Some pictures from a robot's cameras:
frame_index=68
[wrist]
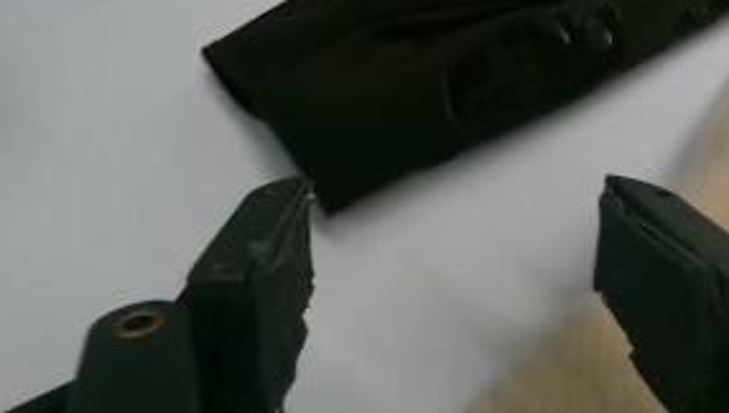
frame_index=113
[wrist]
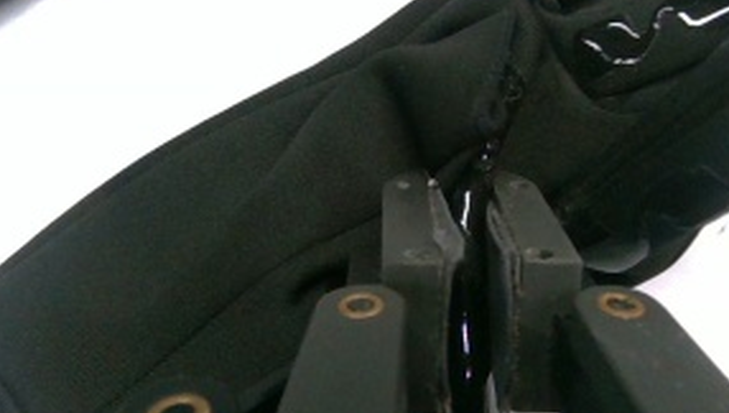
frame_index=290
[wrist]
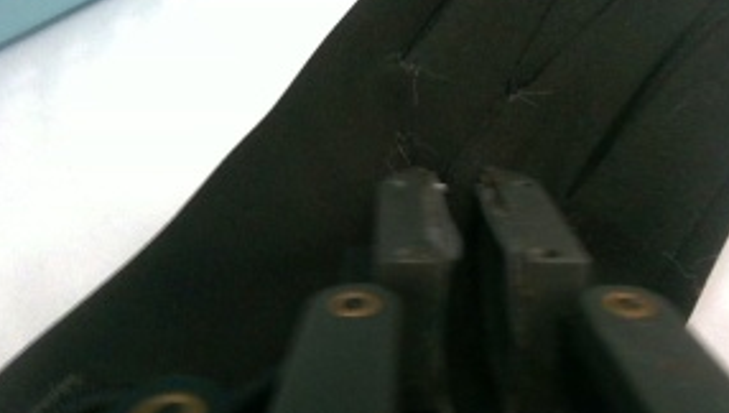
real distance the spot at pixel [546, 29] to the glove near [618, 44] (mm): 16
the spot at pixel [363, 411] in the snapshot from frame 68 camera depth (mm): 143
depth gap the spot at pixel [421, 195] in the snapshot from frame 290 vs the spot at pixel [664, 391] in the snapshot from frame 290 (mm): 38
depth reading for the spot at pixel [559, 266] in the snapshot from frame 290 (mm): 69
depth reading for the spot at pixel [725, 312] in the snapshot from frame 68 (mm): 65
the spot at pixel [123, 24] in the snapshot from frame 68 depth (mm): 232
